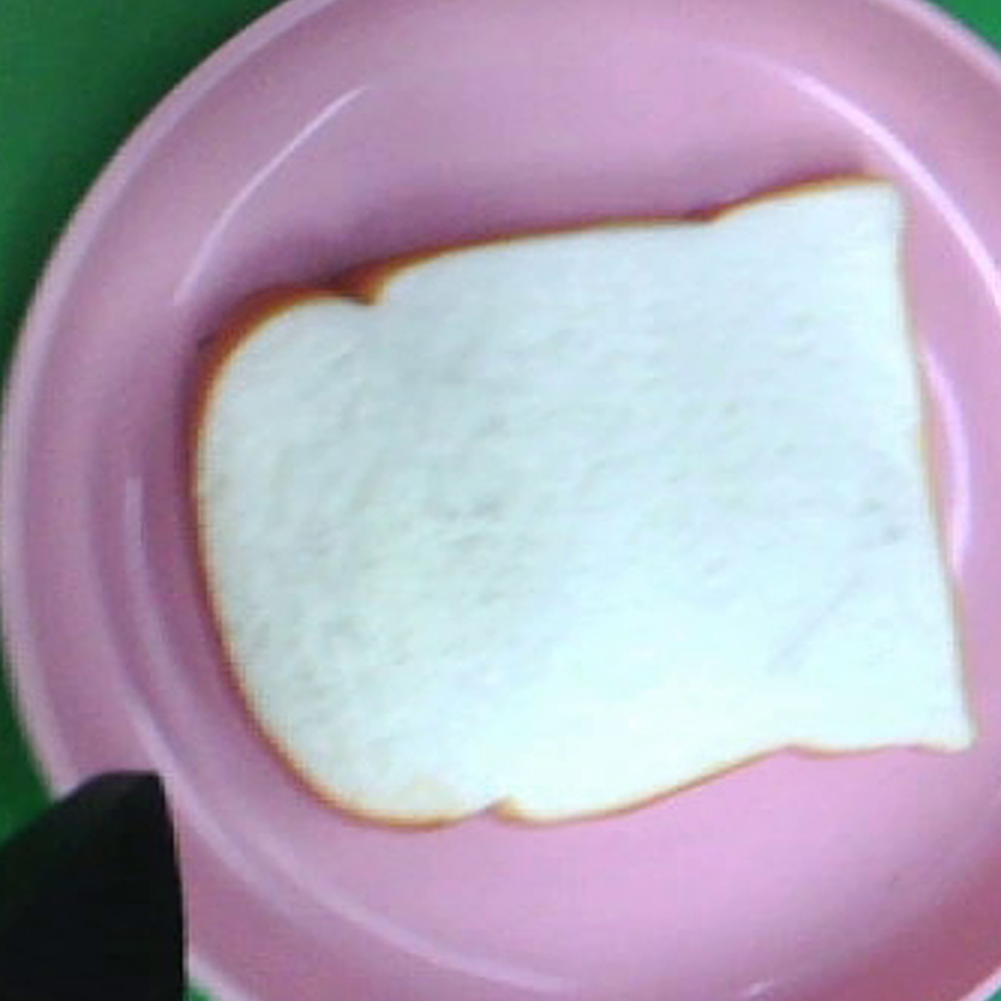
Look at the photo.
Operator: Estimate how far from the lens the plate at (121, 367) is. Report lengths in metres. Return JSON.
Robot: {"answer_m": 0.231}
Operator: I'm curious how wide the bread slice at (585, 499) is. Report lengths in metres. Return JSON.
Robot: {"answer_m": 0.124}
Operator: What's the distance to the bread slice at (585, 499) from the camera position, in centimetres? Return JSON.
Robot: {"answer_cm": 24.3}
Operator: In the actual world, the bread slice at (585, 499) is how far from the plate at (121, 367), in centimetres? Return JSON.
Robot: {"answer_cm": 7.6}
